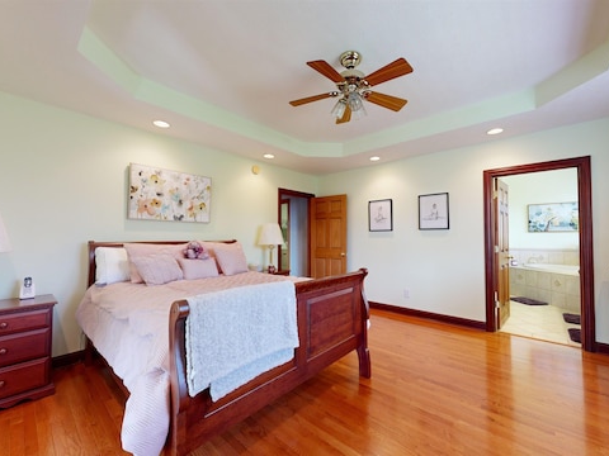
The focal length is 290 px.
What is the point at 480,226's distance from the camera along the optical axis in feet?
11.5

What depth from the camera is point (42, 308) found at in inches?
87.1

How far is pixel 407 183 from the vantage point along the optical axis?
422 cm

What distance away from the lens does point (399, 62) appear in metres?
1.78

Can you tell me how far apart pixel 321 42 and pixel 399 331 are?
10.3ft

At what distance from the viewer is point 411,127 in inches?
135

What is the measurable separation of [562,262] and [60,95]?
7795 millimetres

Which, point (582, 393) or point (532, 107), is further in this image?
point (532, 107)

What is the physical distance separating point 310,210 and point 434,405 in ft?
12.8

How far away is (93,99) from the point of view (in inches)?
101

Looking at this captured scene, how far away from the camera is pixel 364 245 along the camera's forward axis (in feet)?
15.5

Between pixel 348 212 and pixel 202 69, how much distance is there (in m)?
3.21

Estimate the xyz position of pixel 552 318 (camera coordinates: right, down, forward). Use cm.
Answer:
(346, 126, 381)

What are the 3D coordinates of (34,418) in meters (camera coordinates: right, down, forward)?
(-1.74, 1.24, 1.95)

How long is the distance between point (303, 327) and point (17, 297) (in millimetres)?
2451

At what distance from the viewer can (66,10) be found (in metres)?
1.62

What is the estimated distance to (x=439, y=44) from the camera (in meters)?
2.03

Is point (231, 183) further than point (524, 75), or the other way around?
point (231, 183)

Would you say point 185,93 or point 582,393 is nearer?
point 582,393

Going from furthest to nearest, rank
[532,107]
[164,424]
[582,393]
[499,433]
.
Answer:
1. [532,107]
2. [582,393]
3. [499,433]
4. [164,424]

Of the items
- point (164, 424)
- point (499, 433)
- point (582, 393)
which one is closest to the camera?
point (164, 424)

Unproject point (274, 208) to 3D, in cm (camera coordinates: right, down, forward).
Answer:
(-46, -32, 467)

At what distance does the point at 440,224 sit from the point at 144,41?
3.71m
